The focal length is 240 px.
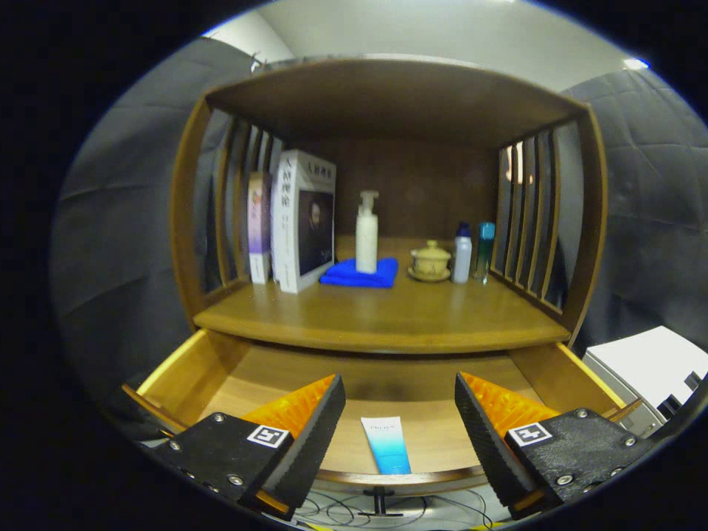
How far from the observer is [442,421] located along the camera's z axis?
22.5cm

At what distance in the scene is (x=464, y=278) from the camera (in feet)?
1.45

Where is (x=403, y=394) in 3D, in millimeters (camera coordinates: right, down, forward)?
(60, 206, 286)

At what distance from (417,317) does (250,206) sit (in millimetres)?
363

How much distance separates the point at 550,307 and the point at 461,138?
45.2cm

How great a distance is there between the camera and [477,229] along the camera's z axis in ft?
1.75

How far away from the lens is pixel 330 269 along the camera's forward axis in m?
0.46

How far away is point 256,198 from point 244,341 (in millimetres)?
291

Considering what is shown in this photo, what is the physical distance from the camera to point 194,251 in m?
0.28

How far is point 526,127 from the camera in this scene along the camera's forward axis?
0.925 feet

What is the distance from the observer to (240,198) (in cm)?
38.6

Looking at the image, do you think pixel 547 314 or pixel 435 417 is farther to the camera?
pixel 547 314

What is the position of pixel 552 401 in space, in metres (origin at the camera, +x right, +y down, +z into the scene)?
(0.256, 0.213, 0.187)

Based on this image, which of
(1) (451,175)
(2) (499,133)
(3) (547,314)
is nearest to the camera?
(3) (547,314)

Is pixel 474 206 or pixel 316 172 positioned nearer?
pixel 316 172

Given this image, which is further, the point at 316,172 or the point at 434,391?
the point at 316,172

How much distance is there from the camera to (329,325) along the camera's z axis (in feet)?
0.95

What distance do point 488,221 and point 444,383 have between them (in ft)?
1.48

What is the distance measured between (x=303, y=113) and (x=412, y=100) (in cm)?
19.7

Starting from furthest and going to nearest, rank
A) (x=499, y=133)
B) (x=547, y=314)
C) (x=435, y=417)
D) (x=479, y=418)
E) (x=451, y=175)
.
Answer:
(x=451, y=175), (x=499, y=133), (x=547, y=314), (x=435, y=417), (x=479, y=418)

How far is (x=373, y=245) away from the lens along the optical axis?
479mm

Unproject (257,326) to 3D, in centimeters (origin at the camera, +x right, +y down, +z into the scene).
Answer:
(-12.4, 8.5, 28.0)

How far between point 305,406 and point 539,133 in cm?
52.5
